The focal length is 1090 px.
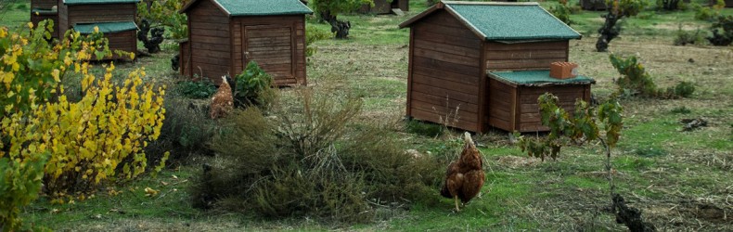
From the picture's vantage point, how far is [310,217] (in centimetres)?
1028

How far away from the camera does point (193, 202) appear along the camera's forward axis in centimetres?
1086

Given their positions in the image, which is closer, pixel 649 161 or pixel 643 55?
pixel 649 161

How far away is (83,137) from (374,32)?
20.0m

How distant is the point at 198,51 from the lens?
19625 mm

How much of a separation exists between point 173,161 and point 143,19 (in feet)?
41.9

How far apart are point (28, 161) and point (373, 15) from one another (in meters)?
28.4

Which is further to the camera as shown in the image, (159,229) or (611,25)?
(611,25)

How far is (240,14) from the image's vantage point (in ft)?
60.2

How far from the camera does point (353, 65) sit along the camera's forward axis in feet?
74.8

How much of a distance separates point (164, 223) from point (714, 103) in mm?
10979

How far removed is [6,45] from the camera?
8648 millimetres

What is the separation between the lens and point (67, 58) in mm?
9586

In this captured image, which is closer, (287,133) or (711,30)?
(287,133)

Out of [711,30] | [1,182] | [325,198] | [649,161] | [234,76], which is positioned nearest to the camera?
[1,182]

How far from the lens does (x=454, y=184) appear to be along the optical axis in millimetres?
10312

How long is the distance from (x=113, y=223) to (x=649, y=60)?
1645 cm

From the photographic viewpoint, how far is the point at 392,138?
37.0 ft

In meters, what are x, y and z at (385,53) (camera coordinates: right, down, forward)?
(0.44, -1.44, 25.08)

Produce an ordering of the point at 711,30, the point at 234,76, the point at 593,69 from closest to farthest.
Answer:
the point at 234,76 < the point at 593,69 < the point at 711,30

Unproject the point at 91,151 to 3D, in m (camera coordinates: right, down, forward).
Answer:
(-2.59, 0.34, 10.25)

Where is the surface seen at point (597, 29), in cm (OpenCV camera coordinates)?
(645, -242, 3034)

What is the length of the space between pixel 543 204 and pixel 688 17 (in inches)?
993
